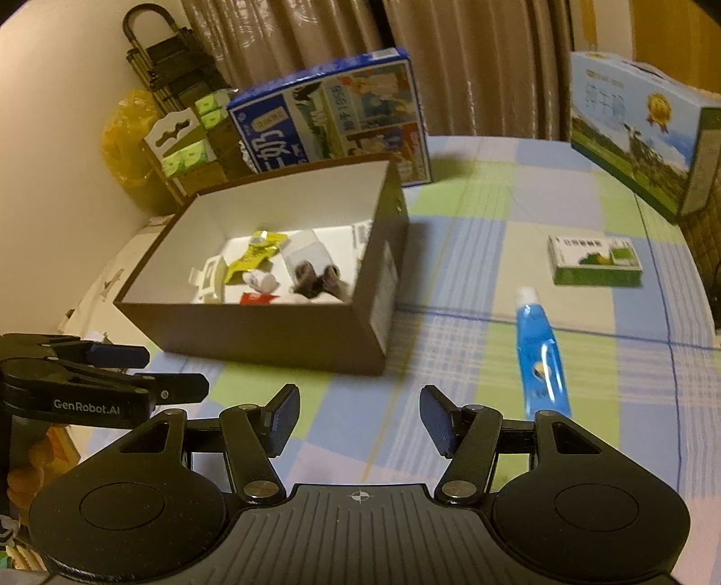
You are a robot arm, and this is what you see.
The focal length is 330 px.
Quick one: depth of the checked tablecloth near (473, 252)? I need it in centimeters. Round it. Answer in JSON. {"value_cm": 41}
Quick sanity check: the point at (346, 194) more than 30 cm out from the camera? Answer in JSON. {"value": true}
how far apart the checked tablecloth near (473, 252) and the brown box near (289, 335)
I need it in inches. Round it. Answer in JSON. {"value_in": 10}
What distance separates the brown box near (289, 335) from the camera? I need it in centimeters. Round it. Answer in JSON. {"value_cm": 31}
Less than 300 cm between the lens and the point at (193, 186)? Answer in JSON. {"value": true}
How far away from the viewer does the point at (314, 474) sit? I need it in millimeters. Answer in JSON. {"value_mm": 288}
